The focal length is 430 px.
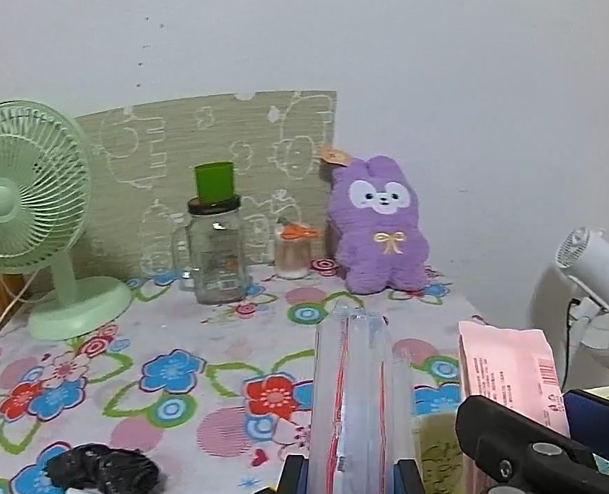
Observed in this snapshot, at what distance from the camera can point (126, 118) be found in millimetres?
615

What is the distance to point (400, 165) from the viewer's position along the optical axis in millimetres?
699

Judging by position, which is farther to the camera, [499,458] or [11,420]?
[11,420]

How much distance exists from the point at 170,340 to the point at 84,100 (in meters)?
0.411

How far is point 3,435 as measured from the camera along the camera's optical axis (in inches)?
13.18

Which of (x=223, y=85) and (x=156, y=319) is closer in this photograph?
(x=156, y=319)

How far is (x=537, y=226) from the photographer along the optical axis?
766mm

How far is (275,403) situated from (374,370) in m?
0.284

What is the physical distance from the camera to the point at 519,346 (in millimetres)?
145

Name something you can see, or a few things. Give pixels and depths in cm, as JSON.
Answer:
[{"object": "pink pack", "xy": [510, 370], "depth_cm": 13.7}, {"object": "floral table", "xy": [174, 373], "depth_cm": 42.8}, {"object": "green desk fan", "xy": [17, 206], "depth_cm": 41.0}, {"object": "purple plush toy", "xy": [380, 227], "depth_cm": 59.4}, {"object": "small bottle", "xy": [293, 251], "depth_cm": 63.5}, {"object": "black rolled cloth", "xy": [108, 474], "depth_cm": 25.4}]

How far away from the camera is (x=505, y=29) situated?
24.97 inches

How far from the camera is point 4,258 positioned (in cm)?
43.7

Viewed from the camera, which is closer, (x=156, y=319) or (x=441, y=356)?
(x=441, y=356)

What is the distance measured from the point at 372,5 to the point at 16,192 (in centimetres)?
55.6

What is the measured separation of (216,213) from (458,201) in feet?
1.401

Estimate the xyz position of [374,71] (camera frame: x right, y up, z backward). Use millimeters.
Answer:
(102, 287, -645)

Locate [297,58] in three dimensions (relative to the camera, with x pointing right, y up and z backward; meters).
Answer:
(-0.016, 0.297, -0.625)

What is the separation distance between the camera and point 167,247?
69.0 cm
